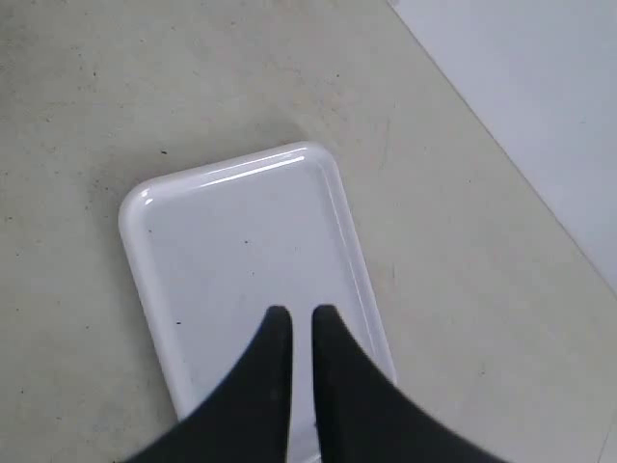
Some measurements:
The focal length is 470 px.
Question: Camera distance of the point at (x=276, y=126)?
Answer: 42.2 centimetres.

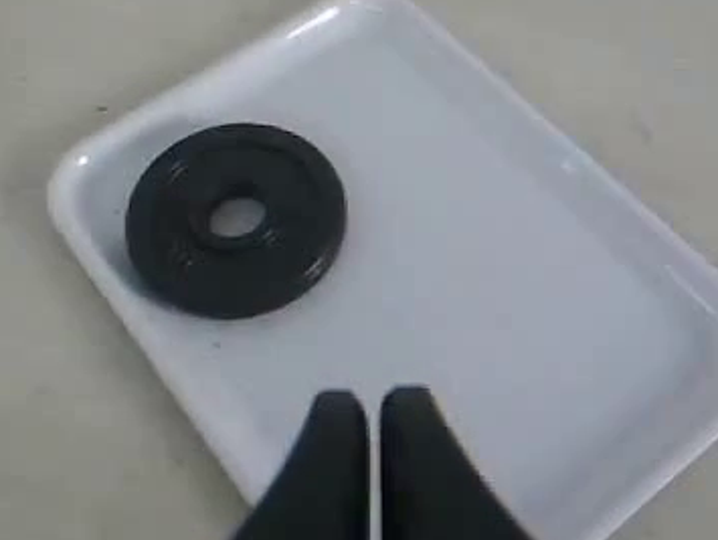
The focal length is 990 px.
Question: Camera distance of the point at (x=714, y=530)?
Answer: 35.3 centimetres.

